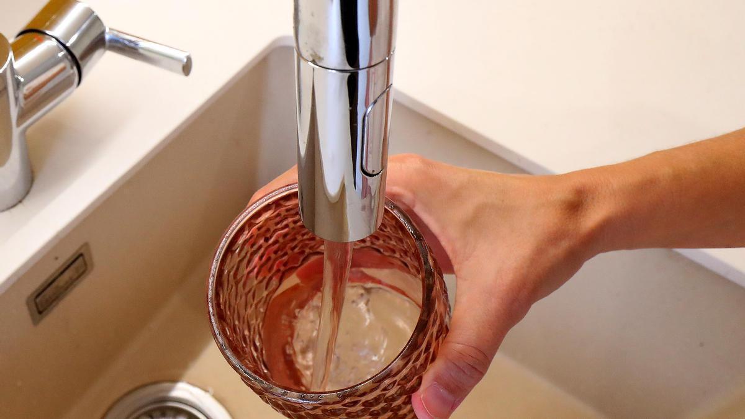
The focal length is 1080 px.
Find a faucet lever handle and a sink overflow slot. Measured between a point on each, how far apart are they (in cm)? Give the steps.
Faucet lever handle: pixel (148, 51), depth ≈ 51.1 cm
Sink overflow slot: pixel (59, 283), depth ≈ 52.8 cm
Offset in the image plane ≈ 12.1 cm
Depth offset = 52.8 - 51.1 = 1.7 cm
Distance = sqrt(offset in the image plane^2 + depth offset^2) = sqrt(12.1^2 + 1.7^2) = 12.2 cm
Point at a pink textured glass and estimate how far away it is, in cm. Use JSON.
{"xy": [274, 263], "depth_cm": 46.9}
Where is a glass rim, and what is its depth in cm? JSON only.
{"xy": [328, 393], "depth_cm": 40.0}
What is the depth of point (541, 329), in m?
0.631
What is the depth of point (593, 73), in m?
0.598
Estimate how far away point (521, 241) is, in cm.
48.6
